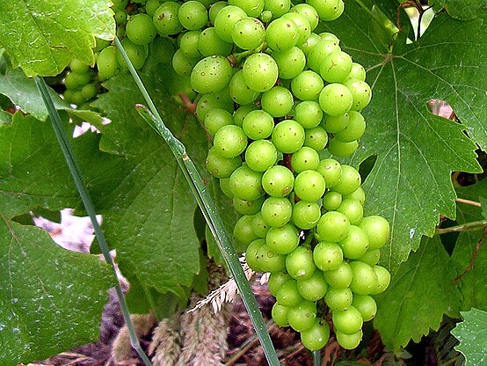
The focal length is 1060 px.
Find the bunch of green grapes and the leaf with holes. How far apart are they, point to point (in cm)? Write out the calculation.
Bunch of green grapes: at (250, 62), depth ≈ 35.3 cm
Leaf with holes: at (417, 128), depth ≈ 43.6 cm
Difference in the image plane ≈ 7.3 cm
Depth difference = 43.6 − 35.3 = 8.3 cm
Straight-line distance = √(difference in the image plane² + depth difference²) = √(7.3² + 8.3²) = 11.1 cm
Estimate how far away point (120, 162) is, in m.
0.45
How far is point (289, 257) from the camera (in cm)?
36.0
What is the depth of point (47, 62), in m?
0.34
